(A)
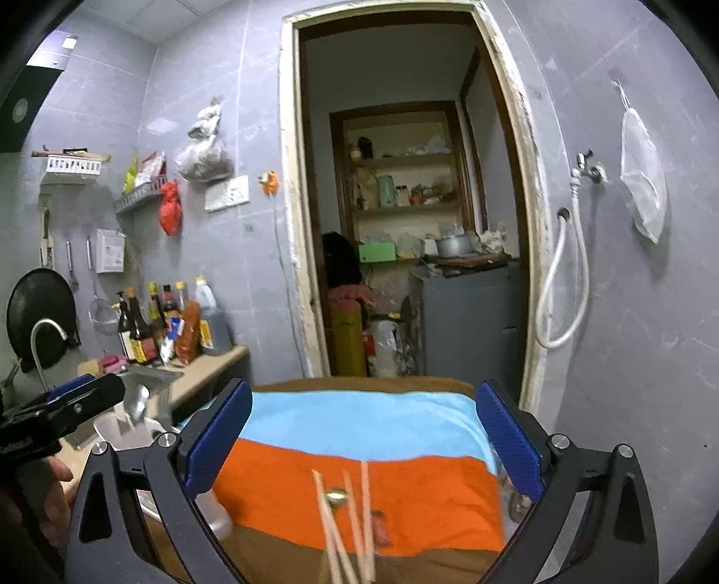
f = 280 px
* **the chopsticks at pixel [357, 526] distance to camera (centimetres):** 22.8
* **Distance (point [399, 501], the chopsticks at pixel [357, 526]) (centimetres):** 6.2
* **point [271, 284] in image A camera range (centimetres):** 81.6
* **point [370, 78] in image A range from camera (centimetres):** 163.6
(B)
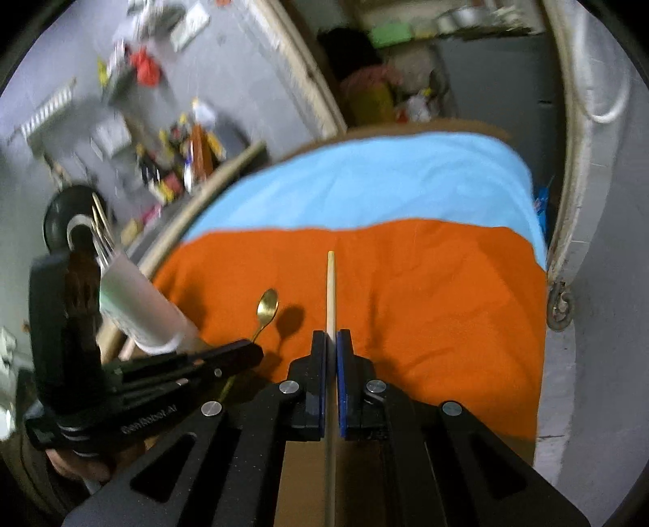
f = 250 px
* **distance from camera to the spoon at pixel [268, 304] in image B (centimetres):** 17.6
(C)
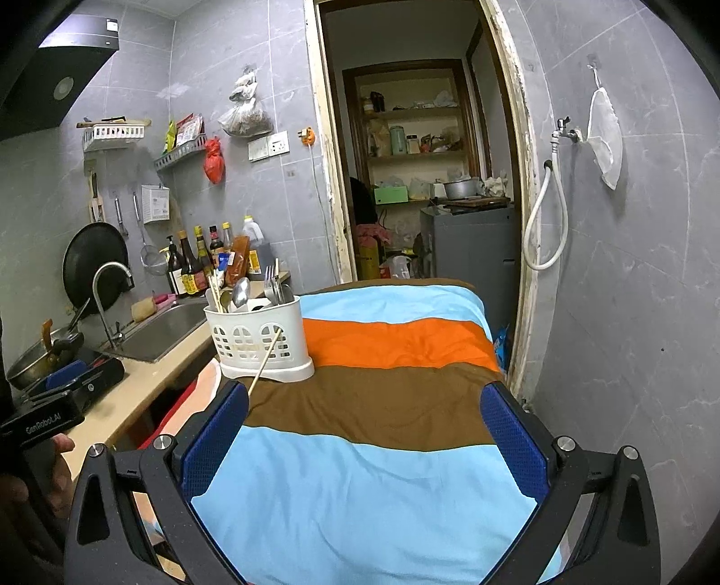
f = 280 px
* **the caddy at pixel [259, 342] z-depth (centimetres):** 41.3
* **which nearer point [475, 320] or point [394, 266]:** point [475, 320]
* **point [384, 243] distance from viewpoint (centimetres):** 204.3
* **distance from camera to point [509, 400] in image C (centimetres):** 9.0
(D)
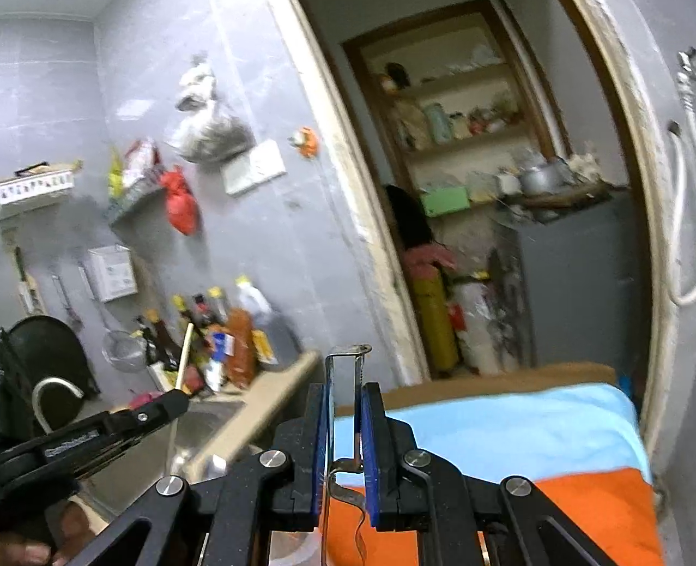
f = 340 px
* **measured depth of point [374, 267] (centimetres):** 78.0
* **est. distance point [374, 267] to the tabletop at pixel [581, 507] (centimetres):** 64.2
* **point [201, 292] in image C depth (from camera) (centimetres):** 96.9
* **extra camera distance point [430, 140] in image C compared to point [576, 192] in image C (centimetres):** 125.8
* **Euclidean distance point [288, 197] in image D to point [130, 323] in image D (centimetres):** 64.6
